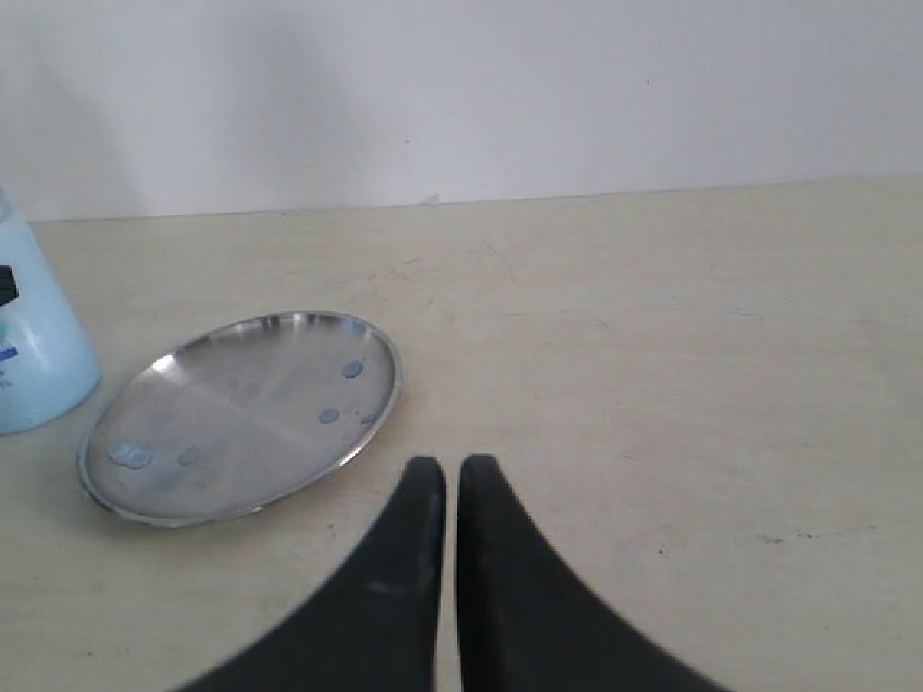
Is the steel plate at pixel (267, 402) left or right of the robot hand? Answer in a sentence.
The steel plate at pixel (267, 402) lies to the gripper's left.

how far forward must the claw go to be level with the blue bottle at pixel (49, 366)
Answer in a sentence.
Along where the gripper points, the separation between its tips and the blue bottle at pixel (49, 366) is 33.4 cm.

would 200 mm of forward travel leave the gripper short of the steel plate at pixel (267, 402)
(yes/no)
yes

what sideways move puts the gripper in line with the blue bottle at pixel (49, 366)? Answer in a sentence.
To line the gripper up with the blue bottle at pixel (49, 366), it needs to move 26.6 cm to the left.

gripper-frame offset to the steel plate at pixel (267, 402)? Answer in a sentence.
Move the gripper 12.3 cm to the left, 14.7 cm down and 32.3 cm forward.

